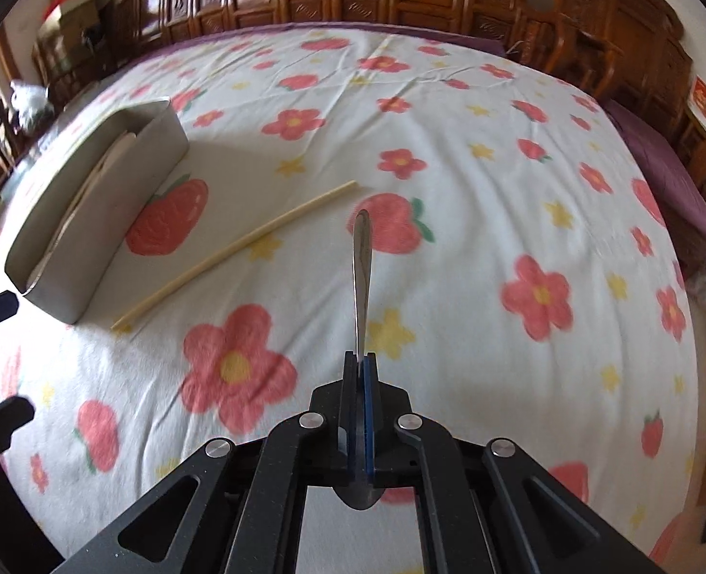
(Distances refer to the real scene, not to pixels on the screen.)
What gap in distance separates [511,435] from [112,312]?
0.851ft

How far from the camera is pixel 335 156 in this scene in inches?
8.42

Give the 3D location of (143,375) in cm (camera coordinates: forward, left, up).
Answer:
(14.0, 12.5, -5.2)

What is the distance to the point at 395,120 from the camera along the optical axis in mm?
238

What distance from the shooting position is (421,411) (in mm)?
133

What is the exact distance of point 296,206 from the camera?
0.191 metres

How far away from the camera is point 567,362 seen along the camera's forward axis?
139mm

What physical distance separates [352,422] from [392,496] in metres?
0.068

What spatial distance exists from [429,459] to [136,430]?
16.3 cm

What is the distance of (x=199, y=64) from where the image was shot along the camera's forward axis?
0.367m

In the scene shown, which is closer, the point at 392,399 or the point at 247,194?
the point at 392,399

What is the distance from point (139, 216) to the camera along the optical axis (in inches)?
7.73

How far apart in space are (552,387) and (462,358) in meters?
0.059

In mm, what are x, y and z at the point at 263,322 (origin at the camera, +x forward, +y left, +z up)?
(155, 48, -19)

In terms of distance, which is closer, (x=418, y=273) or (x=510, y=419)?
(x=510, y=419)

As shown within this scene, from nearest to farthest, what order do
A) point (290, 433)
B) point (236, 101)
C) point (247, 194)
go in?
point (290, 433) < point (247, 194) < point (236, 101)

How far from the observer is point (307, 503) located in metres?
0.113

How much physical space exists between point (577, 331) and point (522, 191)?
0.381ft

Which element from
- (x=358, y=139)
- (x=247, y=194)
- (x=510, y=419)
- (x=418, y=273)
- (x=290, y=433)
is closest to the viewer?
(x=290, y=433)

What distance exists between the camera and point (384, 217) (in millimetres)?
185

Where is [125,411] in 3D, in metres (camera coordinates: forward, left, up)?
(0.129, 0.137, -0.074)

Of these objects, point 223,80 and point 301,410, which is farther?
point 223,80

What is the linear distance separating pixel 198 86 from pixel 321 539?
50.0 cm
